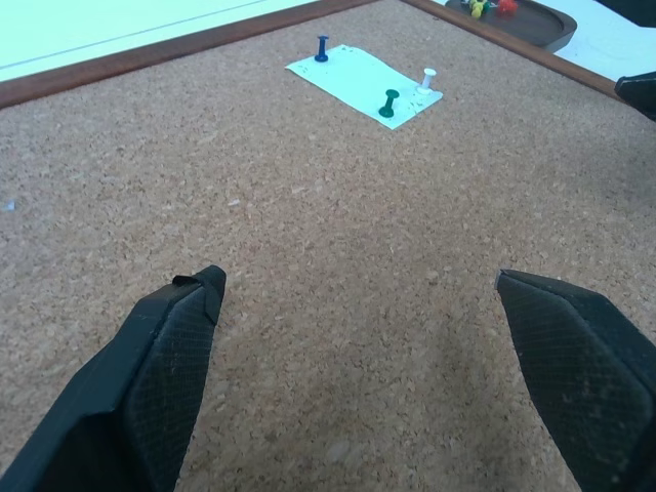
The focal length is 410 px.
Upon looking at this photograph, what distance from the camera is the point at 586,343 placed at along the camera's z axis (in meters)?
0.07

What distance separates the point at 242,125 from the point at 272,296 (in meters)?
0.09

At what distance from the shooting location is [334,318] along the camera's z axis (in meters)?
0.13

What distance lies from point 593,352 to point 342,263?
8.4 cm

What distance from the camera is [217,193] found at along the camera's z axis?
0.510 feet

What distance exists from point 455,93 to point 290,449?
0.662 ft

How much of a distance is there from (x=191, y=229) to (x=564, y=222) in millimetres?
148

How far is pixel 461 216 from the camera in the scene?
0.16 m

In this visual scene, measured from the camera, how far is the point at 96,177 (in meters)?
0.15

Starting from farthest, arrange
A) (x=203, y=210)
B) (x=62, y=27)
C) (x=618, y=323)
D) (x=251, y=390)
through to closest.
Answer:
(x=62, y=27)
(x=203, y=210)
(x=251, y=390)
(x=618, y=323)

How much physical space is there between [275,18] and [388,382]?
0.788ft

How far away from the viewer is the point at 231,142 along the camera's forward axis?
17.5 cm

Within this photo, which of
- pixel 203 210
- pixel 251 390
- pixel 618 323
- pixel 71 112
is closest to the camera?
pixel 618 323

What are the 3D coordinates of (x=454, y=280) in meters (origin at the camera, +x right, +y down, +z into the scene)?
(0.044, 0.011, 0.141)

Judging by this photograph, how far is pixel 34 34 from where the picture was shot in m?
0.24

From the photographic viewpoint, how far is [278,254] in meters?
0.14

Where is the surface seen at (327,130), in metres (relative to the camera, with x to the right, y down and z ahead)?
(0.000, -0.055, 0.189)

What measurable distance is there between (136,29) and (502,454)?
0.995 ft

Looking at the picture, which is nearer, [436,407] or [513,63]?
[436,407]

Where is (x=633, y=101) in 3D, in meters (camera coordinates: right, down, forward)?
(0.115, -0.055, 0.149)

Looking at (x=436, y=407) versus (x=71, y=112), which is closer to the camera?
(x=436, y=407)

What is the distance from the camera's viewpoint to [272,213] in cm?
15.1

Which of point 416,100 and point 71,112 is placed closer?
point 71,112
